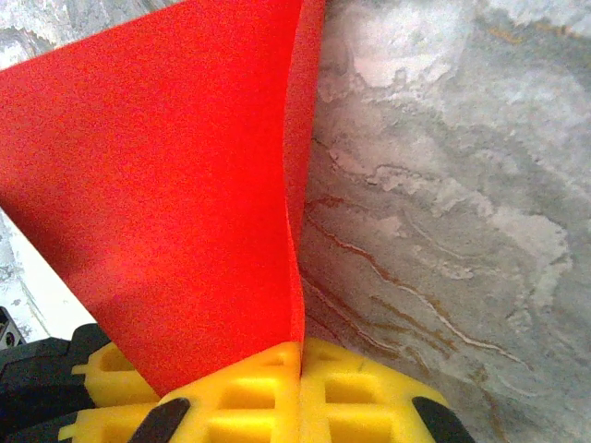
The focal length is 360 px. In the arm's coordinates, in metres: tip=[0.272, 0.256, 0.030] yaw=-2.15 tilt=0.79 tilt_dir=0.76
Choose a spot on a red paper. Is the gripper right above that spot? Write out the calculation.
Red paper: at (144, 133)
Going straight down, the gripper lands at: (338, 333)
Gap right in the picture ≈ -0.026 m
Gap up in the picture ≈ 0.057 m
Picture right, in the arm's axes = (cos(yaw), sin(yaw)) = (cos(-2.15), sin(-2.15)) = (-0.547, -0.837)
Picture up, in the arm's axes = (-sin(yaw), cos(yaw)) = (0.837, -0.547)
Move = gap right × picture right + gap up × picture up = -0.026 × (-0.547, -0.837) + 0.057 × (0.837, -0.547) = (0.062, -0.009) m
New position = tip + move = (0.272, 0.256) + (0.062, -0.009) = (0.334, 0.247) m
Length of the move = √(0.062² + (-0.009)²) = 0.063 m
Lined up (within 0.02 m)? 0.063 ≥ 0.02, so no
